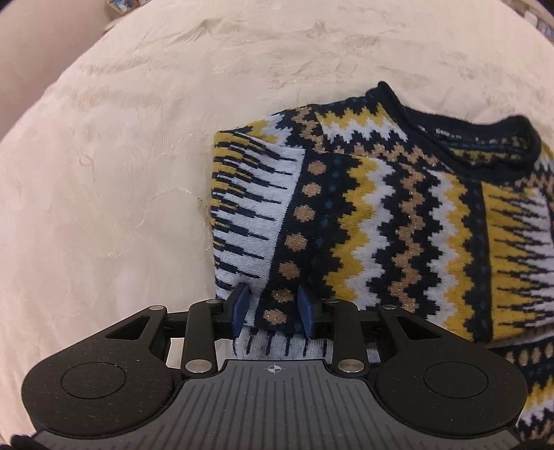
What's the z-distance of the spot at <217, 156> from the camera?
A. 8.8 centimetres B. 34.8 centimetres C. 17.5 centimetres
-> C. 17.5 centimetres
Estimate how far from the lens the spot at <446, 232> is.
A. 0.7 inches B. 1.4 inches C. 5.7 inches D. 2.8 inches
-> C. 5.7 inches
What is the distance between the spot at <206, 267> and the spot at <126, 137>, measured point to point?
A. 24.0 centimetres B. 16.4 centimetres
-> B. 16.4 centimetres
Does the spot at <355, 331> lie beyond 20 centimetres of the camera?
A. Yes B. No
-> B. No
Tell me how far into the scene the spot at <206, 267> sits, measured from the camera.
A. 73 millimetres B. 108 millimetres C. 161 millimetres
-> C. 161 millimetres
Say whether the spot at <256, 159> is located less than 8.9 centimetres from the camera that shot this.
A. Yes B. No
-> B. No
